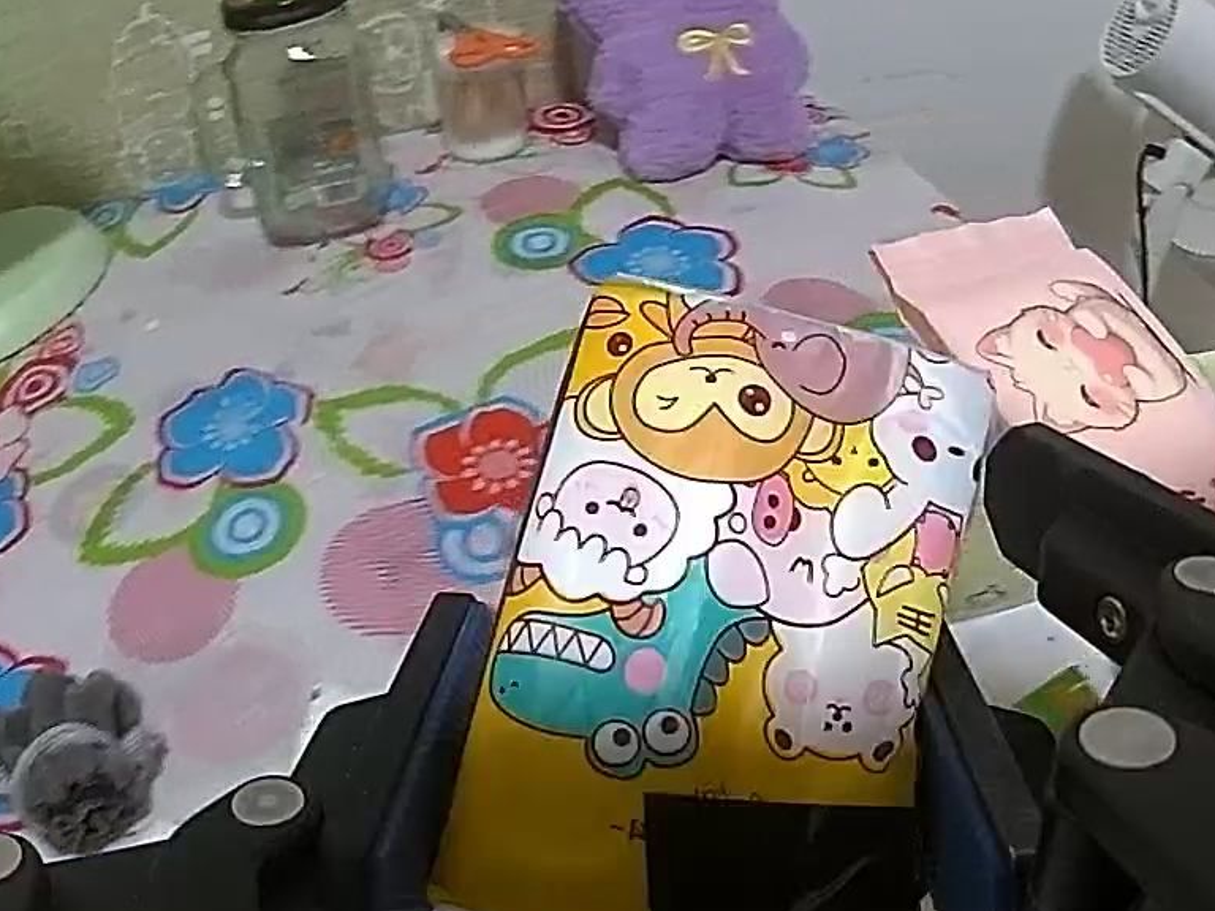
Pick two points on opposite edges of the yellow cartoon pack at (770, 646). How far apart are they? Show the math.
Actual span ≈ 4.4 cm
Endpoints: (506, 583), (921, 683)
Span in the image = sqrt((921 - 506)^2 + (683 - 583)^2) = 427 px
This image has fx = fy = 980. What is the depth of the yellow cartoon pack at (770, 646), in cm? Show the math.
Distance = focal length * actual span / span in the image = 980 * 4.4 / 427 = 10.1 cm
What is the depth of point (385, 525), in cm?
34.3
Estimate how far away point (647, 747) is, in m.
0.09
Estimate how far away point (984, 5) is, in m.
0.73
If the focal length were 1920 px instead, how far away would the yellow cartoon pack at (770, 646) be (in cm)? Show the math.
Distance = focal length * actual span / span in the image = 1920 * 4.4 / 427 = 19.8 cm
